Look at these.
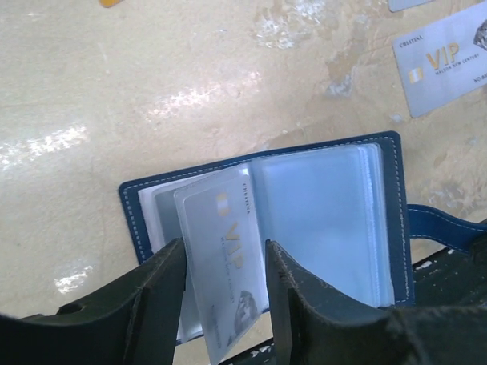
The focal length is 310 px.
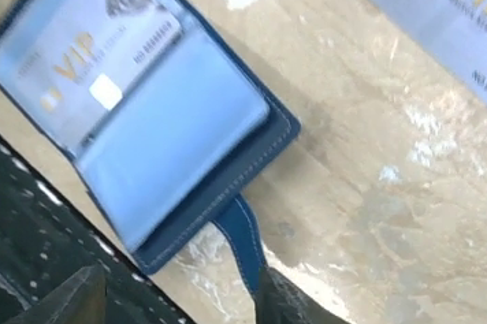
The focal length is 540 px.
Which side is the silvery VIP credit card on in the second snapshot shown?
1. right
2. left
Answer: 2.
